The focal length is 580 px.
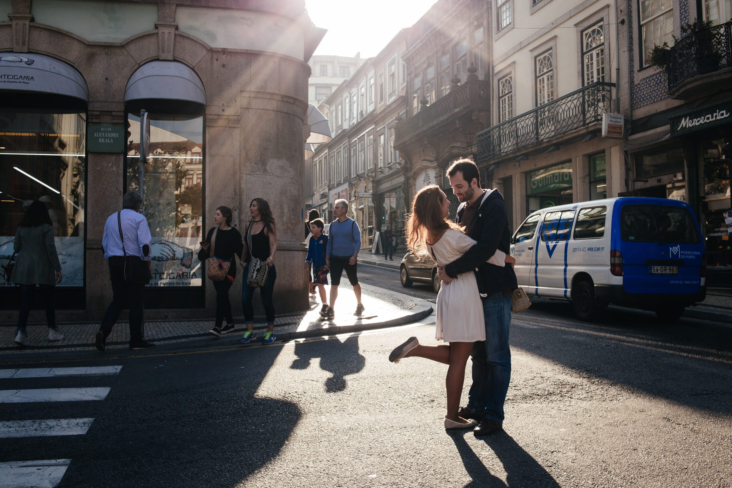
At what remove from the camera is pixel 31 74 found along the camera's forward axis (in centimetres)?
916

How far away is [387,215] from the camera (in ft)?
124

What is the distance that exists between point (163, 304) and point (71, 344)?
2666mm

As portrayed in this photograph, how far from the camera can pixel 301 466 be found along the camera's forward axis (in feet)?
10.9

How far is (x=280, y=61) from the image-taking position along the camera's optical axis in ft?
35.1

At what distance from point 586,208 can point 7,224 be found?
9.83 m

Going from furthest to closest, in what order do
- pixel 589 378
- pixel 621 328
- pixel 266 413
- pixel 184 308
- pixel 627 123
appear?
pixel 627 123
pixel 184 308
pixel 621 328
pixel 589 378
pixel 266 413

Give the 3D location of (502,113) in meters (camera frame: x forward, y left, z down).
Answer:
(23.69, -5.56, -5.35)

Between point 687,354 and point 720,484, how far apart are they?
3769 millimetres

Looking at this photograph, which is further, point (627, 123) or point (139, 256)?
point (627, 123)

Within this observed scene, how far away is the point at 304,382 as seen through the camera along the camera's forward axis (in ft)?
17.7

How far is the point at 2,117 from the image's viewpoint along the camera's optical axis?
10070mm

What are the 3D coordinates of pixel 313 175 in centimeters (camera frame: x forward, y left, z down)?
(6047, 547, -715)

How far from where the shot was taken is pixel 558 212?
10.2 meters

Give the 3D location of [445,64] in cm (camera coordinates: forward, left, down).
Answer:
(2867, -395, -887)

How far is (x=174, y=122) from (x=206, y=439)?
7.90m

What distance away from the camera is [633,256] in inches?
341

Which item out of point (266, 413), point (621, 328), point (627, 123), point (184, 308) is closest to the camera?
point (266, 413)

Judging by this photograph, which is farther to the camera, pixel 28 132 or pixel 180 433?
pixel 28 132

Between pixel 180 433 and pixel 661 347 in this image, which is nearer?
pixel 180 433

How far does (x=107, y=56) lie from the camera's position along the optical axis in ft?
32.9

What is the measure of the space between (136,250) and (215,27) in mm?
5094

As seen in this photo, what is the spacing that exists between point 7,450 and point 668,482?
12.6 feet
